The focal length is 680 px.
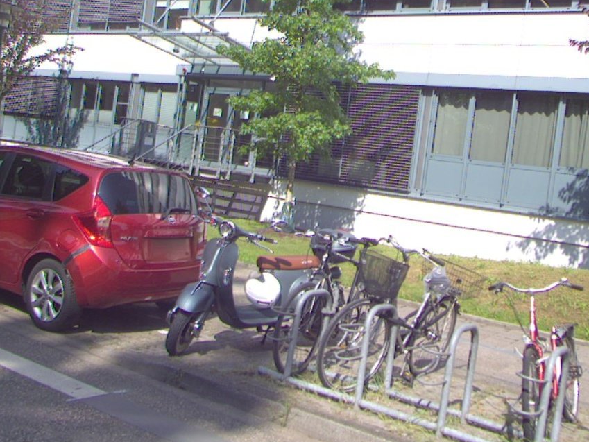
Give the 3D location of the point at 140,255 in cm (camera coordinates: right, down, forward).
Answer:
(-134, 29, 610)

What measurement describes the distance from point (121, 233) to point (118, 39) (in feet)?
68.2

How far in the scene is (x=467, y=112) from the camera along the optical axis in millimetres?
15877

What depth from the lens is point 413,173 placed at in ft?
53.9

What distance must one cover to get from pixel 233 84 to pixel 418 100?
593 centimetres

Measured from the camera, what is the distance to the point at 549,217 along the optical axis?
1448 cm

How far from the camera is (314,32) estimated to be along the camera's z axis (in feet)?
45.8

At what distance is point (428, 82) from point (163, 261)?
37.1 feet

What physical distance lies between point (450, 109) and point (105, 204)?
11758 mm

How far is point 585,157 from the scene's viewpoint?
14304 millimetres

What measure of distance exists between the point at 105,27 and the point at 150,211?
21831 millimetres

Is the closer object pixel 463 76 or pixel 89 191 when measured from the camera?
pixel 89 191

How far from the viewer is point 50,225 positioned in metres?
6.08

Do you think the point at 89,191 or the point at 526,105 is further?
the point at 526,105

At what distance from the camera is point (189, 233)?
6.52 m

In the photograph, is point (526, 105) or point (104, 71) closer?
point (526, 105)

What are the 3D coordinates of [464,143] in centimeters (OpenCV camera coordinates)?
(402, -176, 1589)

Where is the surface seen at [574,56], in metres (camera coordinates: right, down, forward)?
(5.99, -3.39, 14.18)

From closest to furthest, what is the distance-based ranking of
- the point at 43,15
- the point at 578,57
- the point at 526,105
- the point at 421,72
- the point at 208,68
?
the point at 578,57 < the point at 526,105 < the point at 421,72 < the point at 208,68 < the point at 43,15

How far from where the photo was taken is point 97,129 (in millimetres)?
25820

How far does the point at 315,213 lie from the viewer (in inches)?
710

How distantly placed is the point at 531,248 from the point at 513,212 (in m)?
0.83

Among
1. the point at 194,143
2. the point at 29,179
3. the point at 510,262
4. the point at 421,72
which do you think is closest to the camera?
the point at 29,179
